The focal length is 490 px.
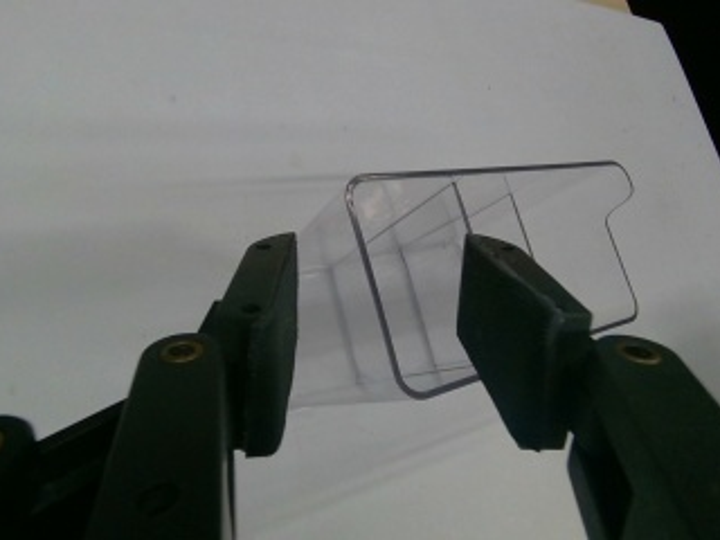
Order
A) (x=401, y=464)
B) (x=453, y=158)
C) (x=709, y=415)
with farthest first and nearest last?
1. (x=453, y=158)
2. (x=401, y=464)
3. (x=709, y=415)

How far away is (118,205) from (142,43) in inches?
3.29

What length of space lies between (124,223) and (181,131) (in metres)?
0.052

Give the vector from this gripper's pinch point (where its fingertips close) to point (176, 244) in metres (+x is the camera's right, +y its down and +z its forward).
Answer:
(-0.086, -0.013, 0.095)

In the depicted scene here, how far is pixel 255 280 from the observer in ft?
0.292

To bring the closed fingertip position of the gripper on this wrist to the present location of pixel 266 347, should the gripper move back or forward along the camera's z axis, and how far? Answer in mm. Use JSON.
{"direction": "back", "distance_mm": 35}

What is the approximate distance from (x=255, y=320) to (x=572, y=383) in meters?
0.052

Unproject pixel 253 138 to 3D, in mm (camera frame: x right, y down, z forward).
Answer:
(-53, -65, 238)

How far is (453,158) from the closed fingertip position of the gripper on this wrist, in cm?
20.2

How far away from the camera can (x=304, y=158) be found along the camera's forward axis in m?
0.248

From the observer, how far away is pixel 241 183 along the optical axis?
0.229m

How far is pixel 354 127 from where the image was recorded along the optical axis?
26.8 centimetres

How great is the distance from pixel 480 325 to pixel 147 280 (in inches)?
5.70

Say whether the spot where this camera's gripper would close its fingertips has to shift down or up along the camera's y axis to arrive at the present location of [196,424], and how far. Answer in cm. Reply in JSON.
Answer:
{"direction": "down", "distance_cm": 1.6}

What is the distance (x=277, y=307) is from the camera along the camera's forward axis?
8.4 centimetres

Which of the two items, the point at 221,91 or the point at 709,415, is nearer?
the point at 709,415

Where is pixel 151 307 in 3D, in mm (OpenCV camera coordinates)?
(-85, 15, 195)

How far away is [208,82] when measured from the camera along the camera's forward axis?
0.235m

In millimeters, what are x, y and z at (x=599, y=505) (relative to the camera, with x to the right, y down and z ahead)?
(33, 33, 68)

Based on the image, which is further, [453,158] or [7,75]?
[453,158]

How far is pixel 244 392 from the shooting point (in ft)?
0.246

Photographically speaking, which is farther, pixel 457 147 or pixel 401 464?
pixel 457 147

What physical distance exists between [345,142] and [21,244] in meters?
0.157

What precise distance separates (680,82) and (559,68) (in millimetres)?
172

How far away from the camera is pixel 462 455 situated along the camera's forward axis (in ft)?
0.792

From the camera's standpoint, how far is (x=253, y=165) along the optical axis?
234mm

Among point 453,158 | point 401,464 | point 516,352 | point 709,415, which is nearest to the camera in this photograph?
point 709,415
